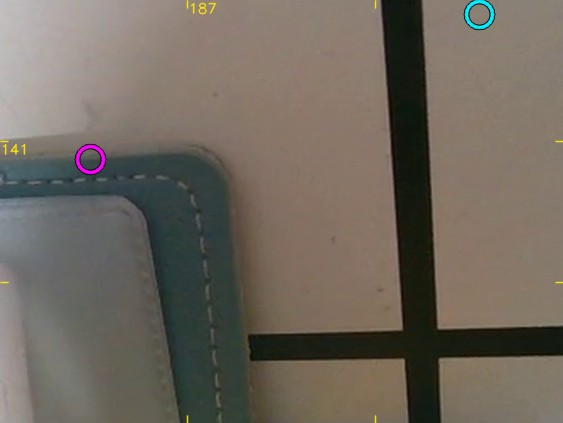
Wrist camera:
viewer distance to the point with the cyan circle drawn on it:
6.9 cm
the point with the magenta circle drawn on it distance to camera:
7.8 cm
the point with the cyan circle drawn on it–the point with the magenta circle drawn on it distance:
4.5 cm
